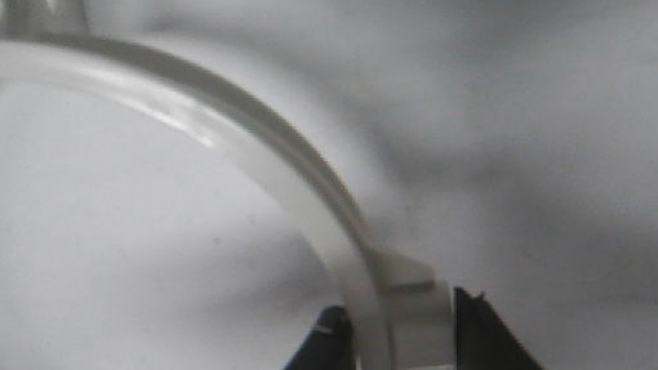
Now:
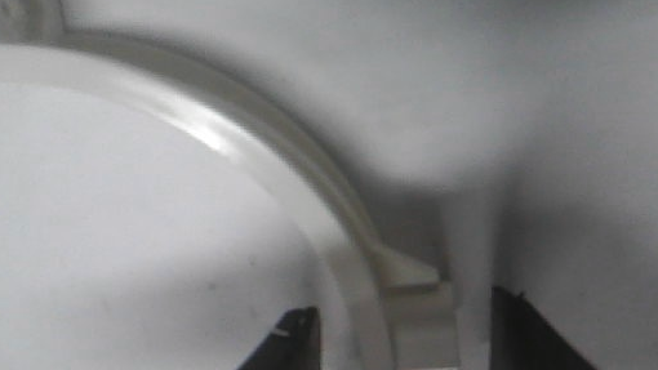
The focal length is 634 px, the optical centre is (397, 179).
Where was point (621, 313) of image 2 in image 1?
[564, 273]
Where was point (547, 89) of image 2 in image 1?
[504, 81]
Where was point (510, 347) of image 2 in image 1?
on the gripper
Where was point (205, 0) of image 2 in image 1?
out of view
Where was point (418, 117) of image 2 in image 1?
[397, 102]
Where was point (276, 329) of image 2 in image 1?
on the gripper
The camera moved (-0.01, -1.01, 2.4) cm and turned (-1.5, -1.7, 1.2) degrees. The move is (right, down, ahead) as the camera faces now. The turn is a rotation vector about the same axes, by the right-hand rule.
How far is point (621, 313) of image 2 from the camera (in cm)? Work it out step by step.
In image 1: (564, 273)
Lens distortion: small
Without the rotation = (564, 273) rotated by (1.5, 1.7, -1.2) degrees = (585, 253)
Disparity in y = 253 - 313 = -60 px
Pixels from centre = 253 - 179 = 74 px
Depth = (focal length × move down - pixels from centre × move ahead) / disparity = (634 × (-1.01) - 74 × 2.4) / (-60) = (-640.34 - 177.6) / (-60) = -817.94 / (-60) = 13.6 cm
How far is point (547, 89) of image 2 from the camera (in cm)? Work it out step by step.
In image 1: (504, 81)
Lens distortion: small
Without the rotation = (504, 81) rotated by (1.5, 1.7, -1.2) degrees = (522, 61)
Disparity in y = 61 - 89 = -28 px
Pixels from centre = 61 - 179 = -118 px
Depth = (focal length × move down - pixels from centre × move ahead) / disparity = (634 × (-1.01) - (-118) × 2.4) / (-28) = (-640.34 - (-283.2)) / (-28) = -357.14 / (-28) = 12.8 cm
